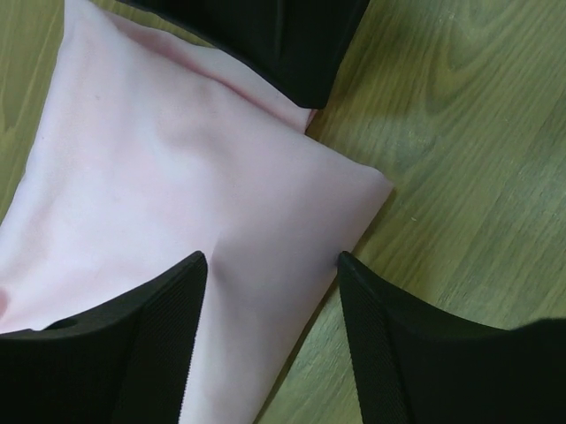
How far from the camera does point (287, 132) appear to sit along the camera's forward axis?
0.152m

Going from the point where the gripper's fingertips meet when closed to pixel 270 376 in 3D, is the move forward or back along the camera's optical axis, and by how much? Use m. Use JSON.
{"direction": "forward", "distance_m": 0.020}

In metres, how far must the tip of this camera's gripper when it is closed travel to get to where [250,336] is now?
0.039

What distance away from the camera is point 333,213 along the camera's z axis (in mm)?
144

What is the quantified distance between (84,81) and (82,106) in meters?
0.014

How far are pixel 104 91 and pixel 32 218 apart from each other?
0.311ft

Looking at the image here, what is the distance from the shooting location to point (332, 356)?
18.0 cm

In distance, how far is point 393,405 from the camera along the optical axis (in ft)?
0.252

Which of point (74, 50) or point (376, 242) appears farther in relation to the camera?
point (74, 50)

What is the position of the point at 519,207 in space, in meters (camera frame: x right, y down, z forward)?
(0.101, -0.004, 0.147)

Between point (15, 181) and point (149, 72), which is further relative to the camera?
point (15, 181)

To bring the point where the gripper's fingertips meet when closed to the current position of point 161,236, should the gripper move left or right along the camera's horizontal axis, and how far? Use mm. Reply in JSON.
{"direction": "left", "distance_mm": 59}

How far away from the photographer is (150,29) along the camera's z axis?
204 mm

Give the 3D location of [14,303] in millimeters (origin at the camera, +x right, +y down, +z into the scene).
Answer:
(-174, 56, 220)

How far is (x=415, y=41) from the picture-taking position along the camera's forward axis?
159mm

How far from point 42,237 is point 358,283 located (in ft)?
0.672

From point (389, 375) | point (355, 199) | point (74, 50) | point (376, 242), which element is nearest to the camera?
point (389, 375)

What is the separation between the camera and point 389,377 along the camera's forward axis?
0.262ft

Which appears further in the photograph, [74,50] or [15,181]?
[15,181]

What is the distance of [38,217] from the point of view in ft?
0.701

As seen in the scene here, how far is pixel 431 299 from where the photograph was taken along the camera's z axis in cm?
16.2

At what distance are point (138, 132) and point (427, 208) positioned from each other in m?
0.154

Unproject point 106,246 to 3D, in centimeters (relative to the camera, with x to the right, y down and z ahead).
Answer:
(-10.4, 1.8, 20.0)

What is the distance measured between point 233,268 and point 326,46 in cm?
9.9

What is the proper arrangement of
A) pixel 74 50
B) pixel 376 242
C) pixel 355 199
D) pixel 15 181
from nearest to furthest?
pixel 355 199, pixel 376 242, pixel 74 50, pixel 15 181

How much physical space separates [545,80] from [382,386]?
14.1 cm

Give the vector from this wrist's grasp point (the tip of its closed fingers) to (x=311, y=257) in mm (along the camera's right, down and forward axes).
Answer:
(18, -1, 1)
